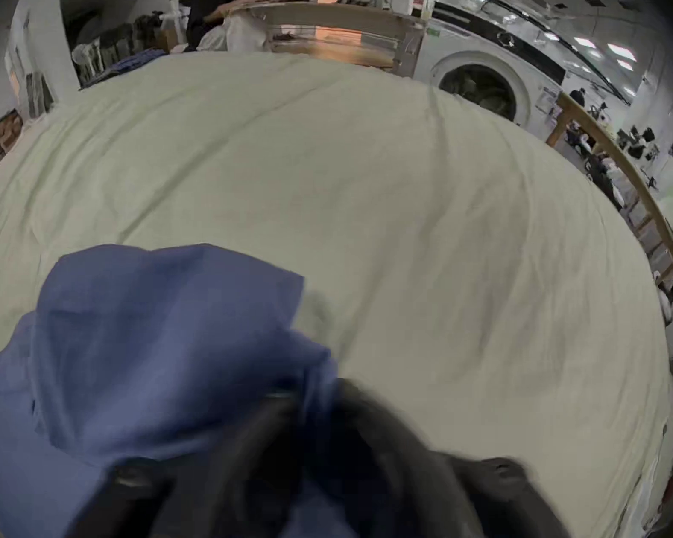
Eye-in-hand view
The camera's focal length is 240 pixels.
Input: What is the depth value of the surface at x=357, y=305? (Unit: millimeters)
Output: 124 mm.
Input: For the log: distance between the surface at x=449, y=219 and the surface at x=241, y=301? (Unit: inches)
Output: 6.0 in.
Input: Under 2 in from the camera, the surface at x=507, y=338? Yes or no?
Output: No.
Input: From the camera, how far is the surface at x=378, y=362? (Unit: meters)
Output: 0.111 m.
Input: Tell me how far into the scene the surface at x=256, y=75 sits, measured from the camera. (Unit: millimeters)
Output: 300 mm.
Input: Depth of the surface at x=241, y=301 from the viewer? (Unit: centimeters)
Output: 9.2 cm.
